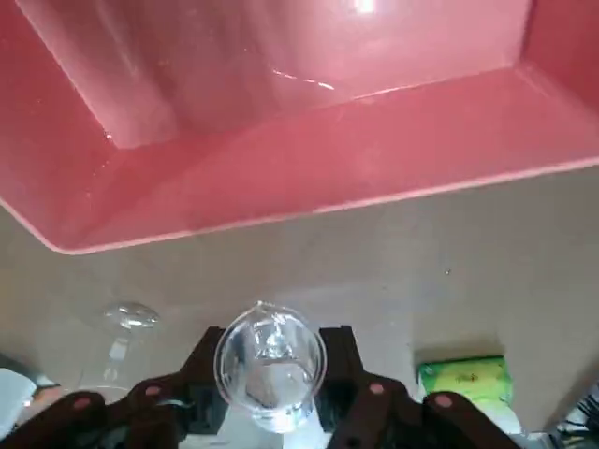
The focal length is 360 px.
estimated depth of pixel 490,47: 234 millimeters
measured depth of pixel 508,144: 197 millimeters
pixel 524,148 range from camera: 193 millimeters
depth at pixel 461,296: 446 millimeters
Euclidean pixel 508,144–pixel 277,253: 241 millimeters
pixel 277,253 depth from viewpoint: 380 millimeters
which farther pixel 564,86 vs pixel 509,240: Pixel 509,240
